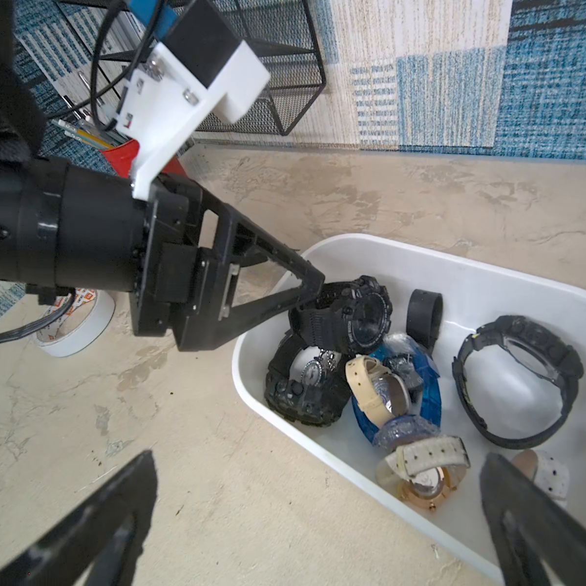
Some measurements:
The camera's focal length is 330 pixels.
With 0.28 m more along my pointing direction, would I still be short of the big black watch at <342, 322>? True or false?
False.
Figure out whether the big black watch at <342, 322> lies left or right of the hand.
right
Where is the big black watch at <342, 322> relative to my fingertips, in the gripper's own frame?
0.015 m to the right / 0.033 m down / 0.134 m forward.
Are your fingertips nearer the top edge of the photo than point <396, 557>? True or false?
True.
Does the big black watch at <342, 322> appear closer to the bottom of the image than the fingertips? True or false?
False.
